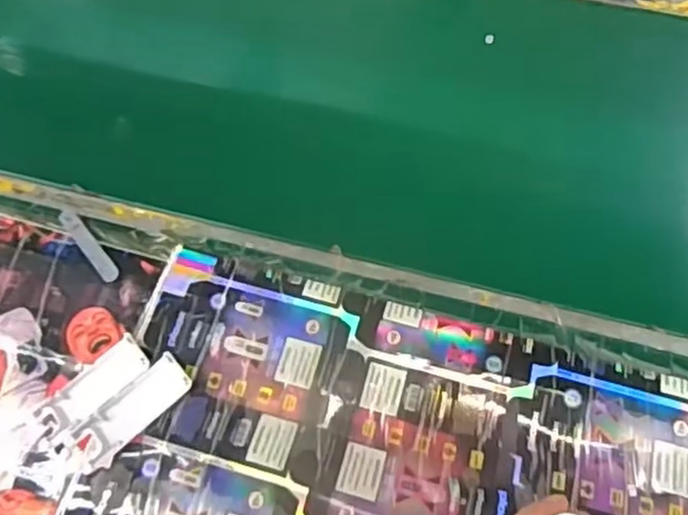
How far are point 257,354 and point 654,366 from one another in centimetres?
36.1

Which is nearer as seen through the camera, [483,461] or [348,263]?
[483,461]

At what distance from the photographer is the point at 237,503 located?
603mm

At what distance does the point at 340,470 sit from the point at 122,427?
19.3 cm

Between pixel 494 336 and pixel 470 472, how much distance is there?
115 mm

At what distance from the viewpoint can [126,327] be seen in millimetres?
657

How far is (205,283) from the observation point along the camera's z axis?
0.67m

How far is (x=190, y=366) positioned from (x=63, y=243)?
0.19 meters

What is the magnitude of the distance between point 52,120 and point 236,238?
0.46 m

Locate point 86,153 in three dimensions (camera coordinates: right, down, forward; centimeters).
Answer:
(-37.6, -16.1, 100.4)

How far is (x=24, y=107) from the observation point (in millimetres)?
964

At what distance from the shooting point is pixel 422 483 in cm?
59.4

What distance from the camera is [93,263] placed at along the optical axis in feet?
2.22

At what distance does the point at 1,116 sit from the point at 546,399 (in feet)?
2.69

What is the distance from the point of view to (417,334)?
24.76 inches

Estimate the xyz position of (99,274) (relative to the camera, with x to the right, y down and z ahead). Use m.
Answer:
(-0.231, 0.009, 0.673)

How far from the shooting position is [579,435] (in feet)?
1.95

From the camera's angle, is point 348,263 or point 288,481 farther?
point 348,263

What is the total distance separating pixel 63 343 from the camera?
66.1 cm

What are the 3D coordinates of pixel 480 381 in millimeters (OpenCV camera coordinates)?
(125, 105, 610)
